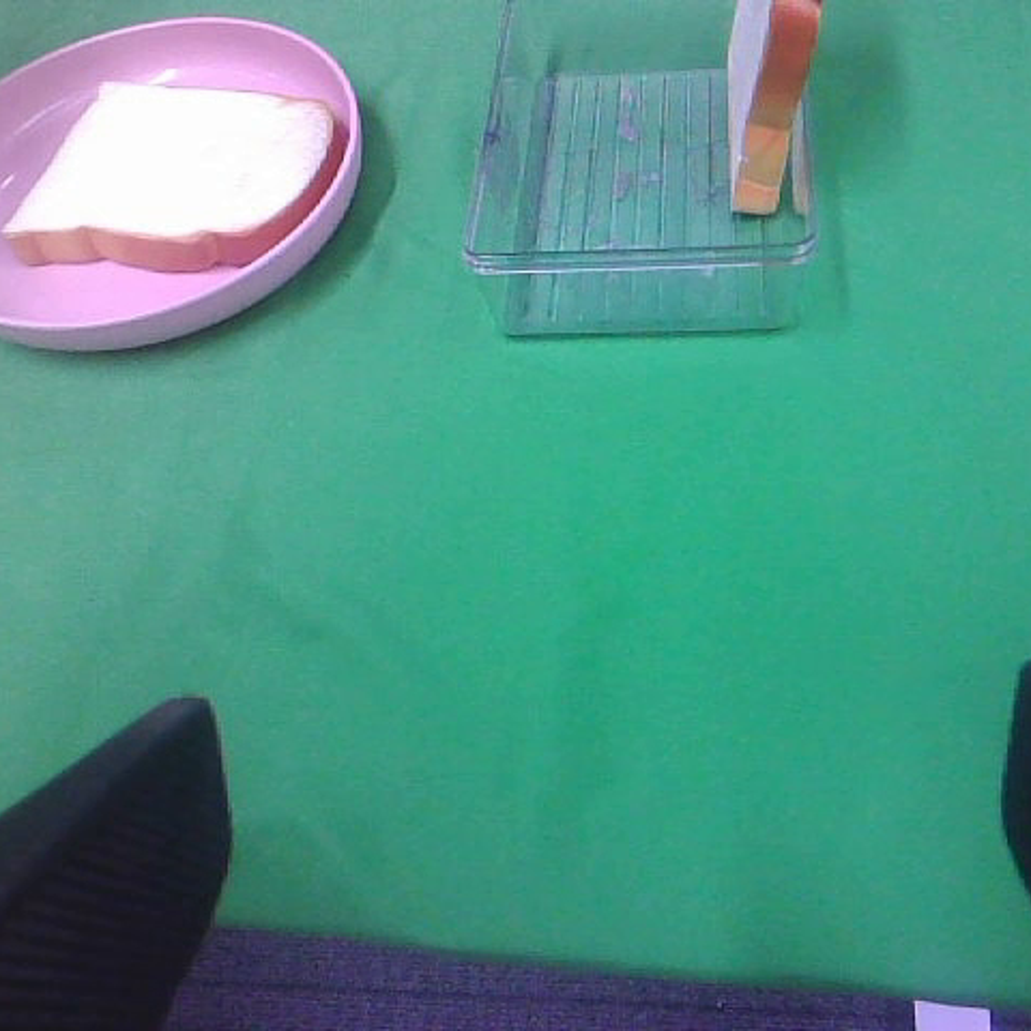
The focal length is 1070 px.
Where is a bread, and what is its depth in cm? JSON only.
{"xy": [168, 181], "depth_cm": 46.1}
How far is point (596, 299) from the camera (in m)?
0.413
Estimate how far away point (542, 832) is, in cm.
32.0
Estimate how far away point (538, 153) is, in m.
0.493
